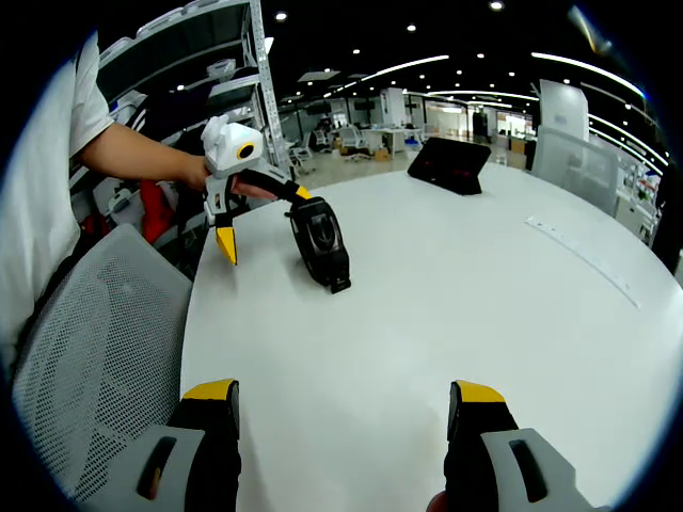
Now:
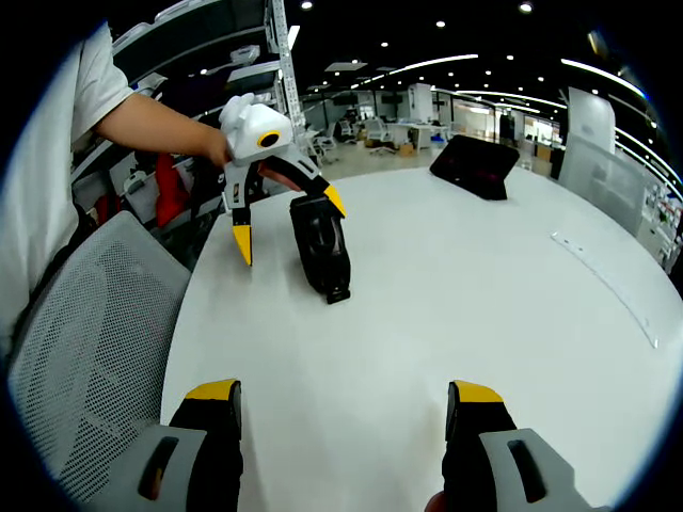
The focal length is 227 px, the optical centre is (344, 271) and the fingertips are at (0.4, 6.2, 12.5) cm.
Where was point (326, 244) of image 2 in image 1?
[327, 240]
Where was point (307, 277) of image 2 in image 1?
[311, 272]
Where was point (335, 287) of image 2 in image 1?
[337, 278]
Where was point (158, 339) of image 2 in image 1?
[166, 349]
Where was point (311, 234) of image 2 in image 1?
[314, 232]
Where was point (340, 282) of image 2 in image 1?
[341, 273]
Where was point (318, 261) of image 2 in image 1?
[321, 256]
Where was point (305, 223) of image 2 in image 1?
[308, 223]
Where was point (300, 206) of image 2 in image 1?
[301, 209]
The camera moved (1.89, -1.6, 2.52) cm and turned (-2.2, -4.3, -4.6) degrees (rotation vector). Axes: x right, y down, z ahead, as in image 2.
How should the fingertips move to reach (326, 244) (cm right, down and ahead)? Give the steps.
In image 1: (327, 240)
Lens distortion: small
Corrected for the turn = (327, 240) rotated by (2.2, 4.3, 4.6) degrees = (347, 231)
Disparity in x = 347 − 326 = 21 px
Pixels from centre = 347 − 344 = 3 px
Depth = (focal length × move right − pixels from centre × move ahead) ÷ disparity = (227 × 1.89 − 3 × 2.52) ÷ 21 = (429.03 − 7.56) ÷ 21 = 421.47 ÷ 21 = 20.1 cm
Right of the camera = (x − centre x) × depth ÷ focal length = (326 − 344) × 20.1 ÷ 227 = -1.6 cm
Down from the camera = (y − centre y) × depth ÷ focal length = (244 − 271) × 20.1 ÷ 227 = -2.4 cm
Offset = (right, down, depth) − fingertips = (-1.6, -2.4, 20.1) − (0.4, 6.2, 12.5) = (-2.0, -8.6, 7.6) cm
Between the fingers? no
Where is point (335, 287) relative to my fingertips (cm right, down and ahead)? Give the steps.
In image 1: (337, 278)
Lens distortion: small
Corrected for the turn = (337, 278) rotated by (2.2, 4.3, 4.6) degrees = (354, 269)
Disparity in x = 354 − 335 = 19 px
Pixels from centre = 354 − 344 = 10 px
Depth = (focal length × move right − pixels from centre × move ahead) ÷ disparity = (227 × 1.89 − 10 × 2.52) ÷ 19 = (429.03 − 25.2) ÷ 19 = 403.83 ÷ 19 = 21.3 cm
Right of the camera = (x − centre x) × depth ÷ focal length = (335 − 344) × 21.3 ÷ 227 = -0.8 cm
Down from the camera = (y − centre y) × depth ÷ focal length = (287 − 271) × 21.3 ÷ 227 = 1.5 cm
Offset = (right, down, depth) − fingertips = (-0.8, 1.5, 21.3) − (0.4, 6.2, 12.5) = (-1.2, -4.7, 8.8) cm
Between the fingers? no
